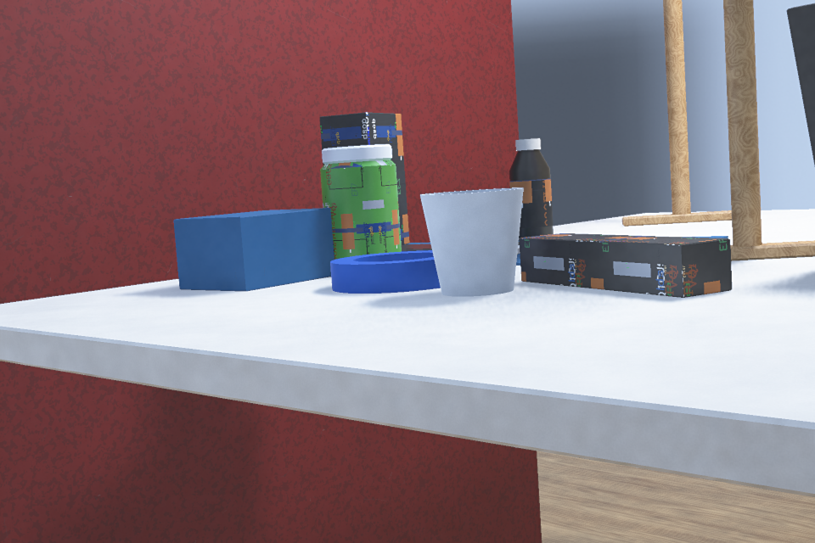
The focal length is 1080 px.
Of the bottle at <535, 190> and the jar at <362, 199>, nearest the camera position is the jar.
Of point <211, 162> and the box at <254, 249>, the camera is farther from point <211, 162>.
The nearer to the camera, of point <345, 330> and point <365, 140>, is point <345, 330>.
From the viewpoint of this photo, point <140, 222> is 55.3 in away.
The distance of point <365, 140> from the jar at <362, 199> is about 11.1 in.
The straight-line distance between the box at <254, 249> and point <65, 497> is 21.8 in.
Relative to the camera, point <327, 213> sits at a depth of 40.9 in.
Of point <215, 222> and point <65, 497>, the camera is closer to point <215, 222>.
